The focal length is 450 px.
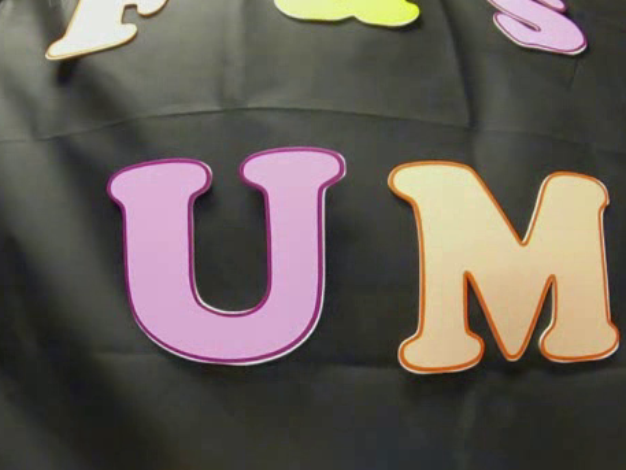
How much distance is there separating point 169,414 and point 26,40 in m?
0.857

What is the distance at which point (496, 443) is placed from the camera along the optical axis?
0.486 m

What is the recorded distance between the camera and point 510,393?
1.614ft

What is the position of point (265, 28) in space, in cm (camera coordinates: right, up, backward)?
(-6.1, 39.4, -65.0)

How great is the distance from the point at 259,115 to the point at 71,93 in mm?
336

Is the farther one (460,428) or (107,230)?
(107,230)

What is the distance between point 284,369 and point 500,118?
50.8 centimetres

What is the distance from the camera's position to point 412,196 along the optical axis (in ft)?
1.790

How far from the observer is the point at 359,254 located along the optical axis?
537 mm

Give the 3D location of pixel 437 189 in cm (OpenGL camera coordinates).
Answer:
(15.9, 7.1, -54.8)

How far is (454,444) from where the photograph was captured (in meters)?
0.491

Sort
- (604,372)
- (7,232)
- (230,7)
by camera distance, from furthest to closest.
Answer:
(230,7)
(7,232)
(604,372)

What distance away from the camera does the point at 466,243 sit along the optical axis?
0.530m

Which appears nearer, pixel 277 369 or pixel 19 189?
pixel 277 369

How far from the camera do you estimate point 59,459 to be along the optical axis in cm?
50.9

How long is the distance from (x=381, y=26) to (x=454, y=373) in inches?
23.73

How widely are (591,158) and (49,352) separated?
878 millimetres

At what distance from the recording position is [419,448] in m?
0.495

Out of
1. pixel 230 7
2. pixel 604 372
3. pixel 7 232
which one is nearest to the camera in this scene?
pixel 604 372

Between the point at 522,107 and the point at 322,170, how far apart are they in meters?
0.344

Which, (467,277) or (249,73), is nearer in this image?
(467,277)

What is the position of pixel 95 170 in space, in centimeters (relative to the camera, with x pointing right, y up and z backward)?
(-31.3, 12.3, -59.0)

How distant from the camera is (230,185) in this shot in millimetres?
564
